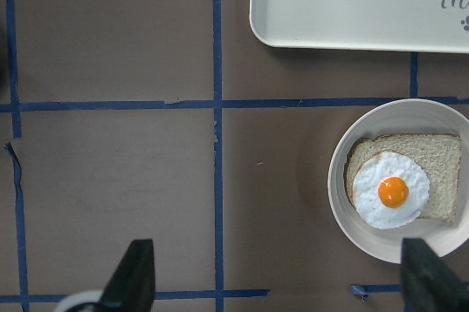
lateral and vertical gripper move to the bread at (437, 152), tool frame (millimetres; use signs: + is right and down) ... 219, 38
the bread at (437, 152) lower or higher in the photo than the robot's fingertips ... higher
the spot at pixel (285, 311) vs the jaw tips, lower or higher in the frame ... lower
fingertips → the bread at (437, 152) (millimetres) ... 395
